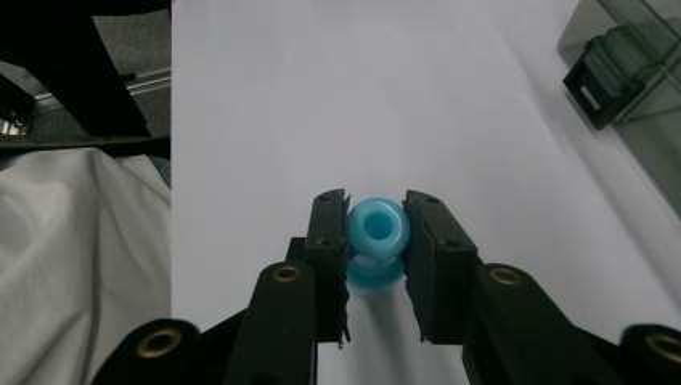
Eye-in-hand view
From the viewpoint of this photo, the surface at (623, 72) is 12.3 cm away.
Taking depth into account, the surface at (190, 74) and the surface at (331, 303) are 16.2 cm apart.
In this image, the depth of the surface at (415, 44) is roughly 17.8 cm.
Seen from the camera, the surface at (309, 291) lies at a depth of 6.4 cm.
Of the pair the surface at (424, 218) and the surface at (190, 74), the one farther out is the surface at (190, 74).
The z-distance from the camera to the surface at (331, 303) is 7.4 cm.
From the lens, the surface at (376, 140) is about 15.6 cm away.
